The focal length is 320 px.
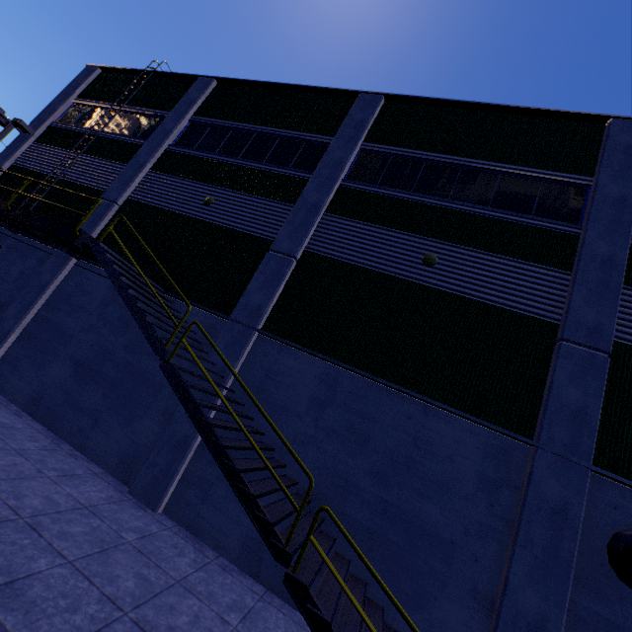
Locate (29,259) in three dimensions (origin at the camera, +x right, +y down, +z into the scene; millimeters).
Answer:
(-11050, -2187, 12172)

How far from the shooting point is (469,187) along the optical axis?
977cm

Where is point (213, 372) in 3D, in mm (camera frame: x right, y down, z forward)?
(-2560, 1422, 7914)

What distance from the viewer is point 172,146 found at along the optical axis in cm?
1327

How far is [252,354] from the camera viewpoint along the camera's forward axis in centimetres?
880

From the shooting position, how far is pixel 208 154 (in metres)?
12.6

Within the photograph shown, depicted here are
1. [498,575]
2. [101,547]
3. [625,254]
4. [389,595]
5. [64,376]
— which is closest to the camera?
[389,595]

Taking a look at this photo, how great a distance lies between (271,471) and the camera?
502 centimetres

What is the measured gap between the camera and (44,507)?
19.0 feet

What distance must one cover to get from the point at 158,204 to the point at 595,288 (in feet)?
45.5

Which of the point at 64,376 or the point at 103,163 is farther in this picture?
the point at 103,163

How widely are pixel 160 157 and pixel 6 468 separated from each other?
464 inches

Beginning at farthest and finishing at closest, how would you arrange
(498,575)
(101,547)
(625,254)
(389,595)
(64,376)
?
1. (64,376)
2. (625,254)
3. (498,575)
4. (101,547)
5. (389,595)

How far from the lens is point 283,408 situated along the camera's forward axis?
8.03m

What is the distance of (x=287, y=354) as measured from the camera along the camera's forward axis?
8.59m

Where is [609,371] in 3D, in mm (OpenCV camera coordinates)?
(6490, 1232, 6980)

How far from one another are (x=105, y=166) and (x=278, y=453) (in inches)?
555

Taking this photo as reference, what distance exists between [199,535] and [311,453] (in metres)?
3.12

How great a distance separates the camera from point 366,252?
9.40 meters

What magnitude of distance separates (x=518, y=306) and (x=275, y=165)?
30.3 ft

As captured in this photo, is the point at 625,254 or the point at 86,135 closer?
the point at 625,254

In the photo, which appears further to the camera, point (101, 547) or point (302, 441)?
point (302, 441)

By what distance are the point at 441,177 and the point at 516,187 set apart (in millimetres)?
2170
